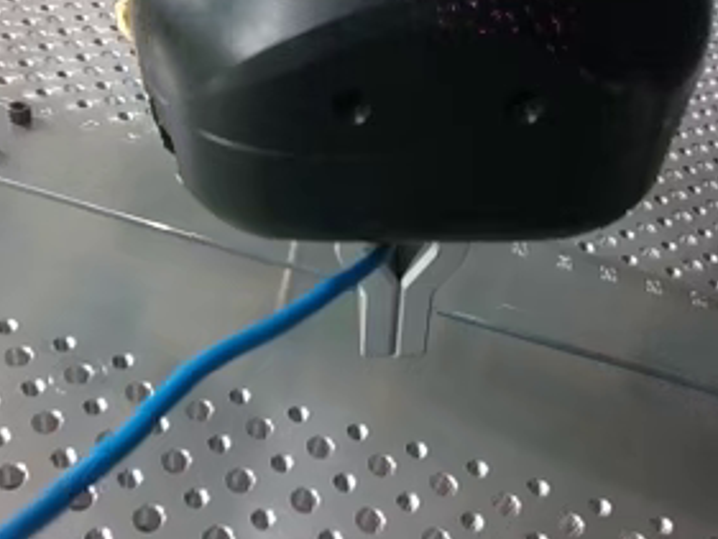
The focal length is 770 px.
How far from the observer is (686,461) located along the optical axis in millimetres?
271

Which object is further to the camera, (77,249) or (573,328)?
(573,328)

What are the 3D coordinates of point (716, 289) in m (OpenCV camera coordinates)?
(0.159, 0.009, 0.352)

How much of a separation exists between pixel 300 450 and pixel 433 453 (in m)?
0.04

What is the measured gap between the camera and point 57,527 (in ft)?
0.67

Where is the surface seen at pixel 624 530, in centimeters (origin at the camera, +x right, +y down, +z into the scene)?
(8.2, 8.1, 24.3)

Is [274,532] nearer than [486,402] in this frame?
Yes

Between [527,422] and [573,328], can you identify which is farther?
[573,328]

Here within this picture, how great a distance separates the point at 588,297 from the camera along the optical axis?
329 millimetres

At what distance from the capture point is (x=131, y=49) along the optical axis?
408 mm

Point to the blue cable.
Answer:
(167,394)

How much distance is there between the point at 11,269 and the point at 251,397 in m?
0.10

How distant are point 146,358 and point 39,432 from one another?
0.04 meters

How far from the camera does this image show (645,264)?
0.36m

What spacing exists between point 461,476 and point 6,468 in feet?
0.44

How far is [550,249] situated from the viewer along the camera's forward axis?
349 millimetres

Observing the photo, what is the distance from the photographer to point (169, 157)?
34.1cm

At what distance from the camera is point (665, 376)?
0.30 meters
